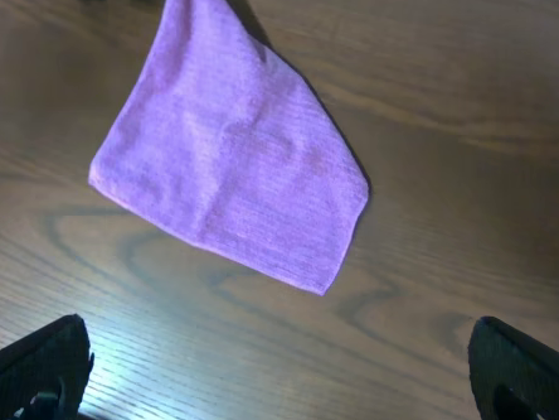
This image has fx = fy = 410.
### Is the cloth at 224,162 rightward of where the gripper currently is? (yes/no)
No

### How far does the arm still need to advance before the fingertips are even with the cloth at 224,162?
Approx. 0.340 metres

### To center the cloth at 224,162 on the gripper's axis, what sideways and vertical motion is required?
Left: 0.054 metres, then down: 0.074 metres

